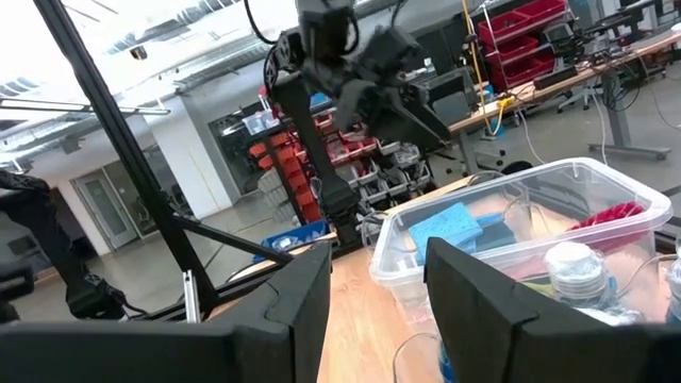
> Work out how far the surface at 28,360 is from the camera's viewpoint.
0.04 m
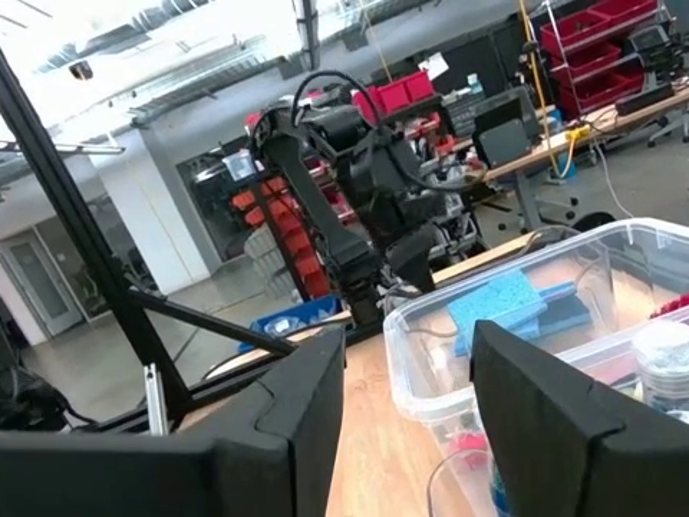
> Work out how far the surface at 688,282 is from the camera's viewpoint.
0.37 m
